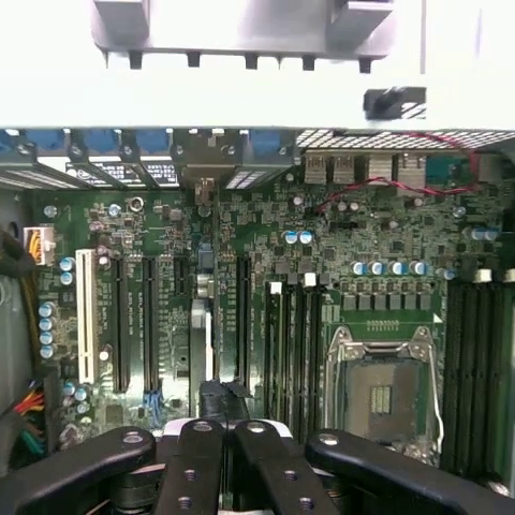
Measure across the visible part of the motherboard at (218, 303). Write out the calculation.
True size: about 27.7 cm
Edges: (40, 295), (451, 315)
Size in pixels = sqrt((451 - 40)^2 + (315 - 295)^2) = 411 px
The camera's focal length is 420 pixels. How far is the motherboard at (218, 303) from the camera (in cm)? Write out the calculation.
Distance from the camera = focal length * true size / size in pixels = 420 * 27.7 / 411 = 28.3 cm
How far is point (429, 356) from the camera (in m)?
0.28
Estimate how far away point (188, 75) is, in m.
0.12
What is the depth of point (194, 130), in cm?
16.5
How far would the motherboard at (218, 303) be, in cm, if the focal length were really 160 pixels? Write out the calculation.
Distance from the camera = focal length * true size / size in pixels = 160 * 27.7 / 411 = 10.8 cm
